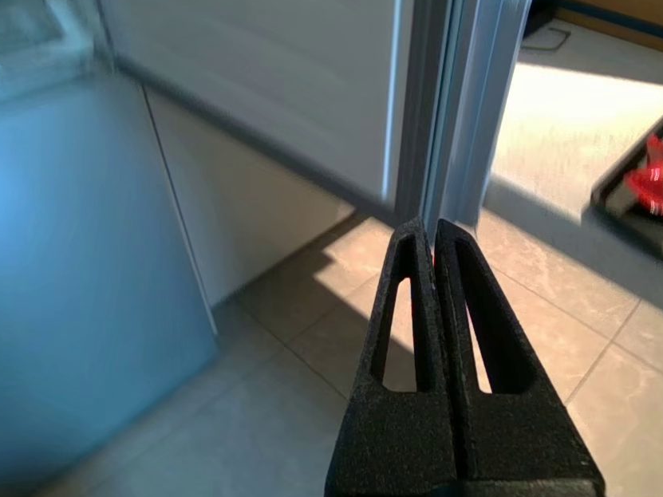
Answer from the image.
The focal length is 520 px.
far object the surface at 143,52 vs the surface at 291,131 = surface at 143,52
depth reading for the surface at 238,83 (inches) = 20.4
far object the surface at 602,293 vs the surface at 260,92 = surface at 602,293
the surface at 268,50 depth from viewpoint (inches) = 18.1
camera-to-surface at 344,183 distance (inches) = 19.0
